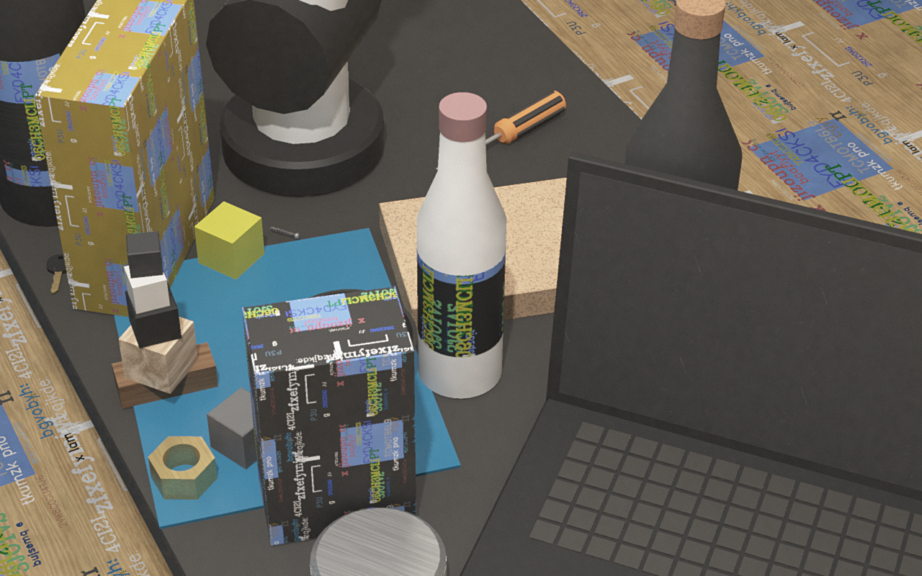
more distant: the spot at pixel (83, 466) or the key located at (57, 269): the spot at pixel (83, 466)
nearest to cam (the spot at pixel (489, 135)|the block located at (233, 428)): the block located at (233, 428)
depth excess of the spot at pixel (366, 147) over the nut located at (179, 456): 0.7 ft
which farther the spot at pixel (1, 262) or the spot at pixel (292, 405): the spot at pixel (1, 262)
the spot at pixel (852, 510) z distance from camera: 3.9 ft
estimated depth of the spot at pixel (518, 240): 4.5 ft
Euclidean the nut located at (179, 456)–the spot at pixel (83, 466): 3.0 ft
